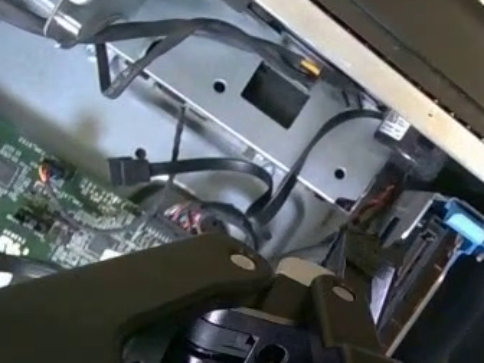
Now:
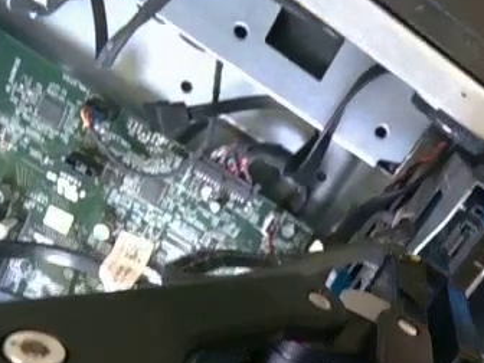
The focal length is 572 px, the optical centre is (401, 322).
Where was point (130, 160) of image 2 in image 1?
[80, 218]
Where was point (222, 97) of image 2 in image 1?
[181, 157]
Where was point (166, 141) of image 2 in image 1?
[119, 201]
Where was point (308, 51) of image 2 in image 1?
[278, 105]
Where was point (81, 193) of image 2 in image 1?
[24, 251]
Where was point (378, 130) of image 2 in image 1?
[337, 172]
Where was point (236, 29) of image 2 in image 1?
[216, 85]
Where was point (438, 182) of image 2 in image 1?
[392, 213]
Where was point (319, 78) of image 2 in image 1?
[286, 127]
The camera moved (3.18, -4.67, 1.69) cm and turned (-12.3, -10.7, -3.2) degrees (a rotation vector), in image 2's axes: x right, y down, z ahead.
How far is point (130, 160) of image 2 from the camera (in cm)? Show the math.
Same point in image 1: (80, 218)
Lens distortion: small
Corrected for the turn = (80, 218) rotated by (12.3, 10.7, 3.2) degrees = (202, 83)
Disparity in y = 83 - 160 = -77 px
Pixels from centre = 83 - 322 = -239 px
Depth = (focal length · move down - pixels from centre · move ahead) / disparity = (572 · (-4.67) - (-239) · 1.69) / (-77) = (-2671.24 - (-403.91)) / (-77) = -2267.33 / (-77) = 29.4 cm
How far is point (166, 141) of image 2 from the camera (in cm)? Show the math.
Same point in image 1: (119, 201)
Lens distortion: small
Corrected for the turn = (119, 201) rotated by (12.3, 10.7, 3.2) degrees = (238, 65)
Disparity in y = 65 - 141 = -76 px
Pixels from centre = 65 - 322 = -257 px
Depth = (focal length · move down - pixels from centre · move ahead) / disparity = (572 · (-4.67) - (-257) · 1.69) / (-76) = (-2671.24 - (-434.33)) / (-76) = -2236.91 / (-76) = 29.4 cm
